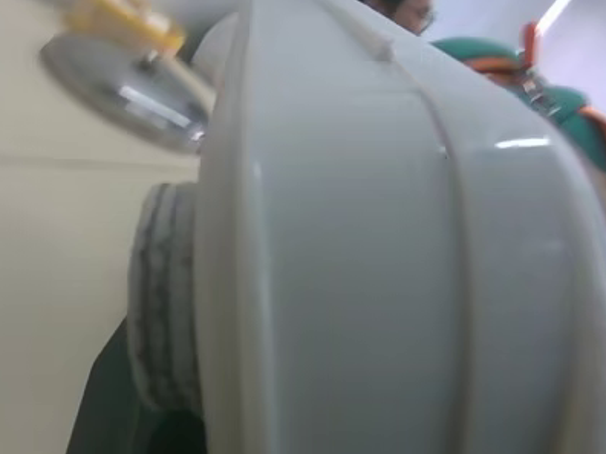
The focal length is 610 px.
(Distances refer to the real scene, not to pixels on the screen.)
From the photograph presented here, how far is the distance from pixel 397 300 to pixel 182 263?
0.020 metres

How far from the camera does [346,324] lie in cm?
5.2

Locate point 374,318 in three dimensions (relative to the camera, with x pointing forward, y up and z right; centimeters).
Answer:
(5.3, -0.8, 0.6)

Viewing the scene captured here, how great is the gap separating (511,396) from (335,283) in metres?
0.019

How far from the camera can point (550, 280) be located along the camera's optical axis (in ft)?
0.187

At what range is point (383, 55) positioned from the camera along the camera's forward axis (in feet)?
0.226

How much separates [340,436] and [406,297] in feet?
0.044

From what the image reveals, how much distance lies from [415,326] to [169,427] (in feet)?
0.088

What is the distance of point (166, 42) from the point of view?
2.371 ft

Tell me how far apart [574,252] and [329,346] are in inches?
0.98

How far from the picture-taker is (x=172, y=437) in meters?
0.061

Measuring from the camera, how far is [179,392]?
0.194 feet

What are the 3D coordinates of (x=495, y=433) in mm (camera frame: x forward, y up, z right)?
(57, -18, 17)

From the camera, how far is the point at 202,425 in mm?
61

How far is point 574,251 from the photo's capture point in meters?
0.058

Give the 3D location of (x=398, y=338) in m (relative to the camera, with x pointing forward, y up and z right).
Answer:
(0.053, -0.009, 0.008)

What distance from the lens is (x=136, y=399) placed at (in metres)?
0.063
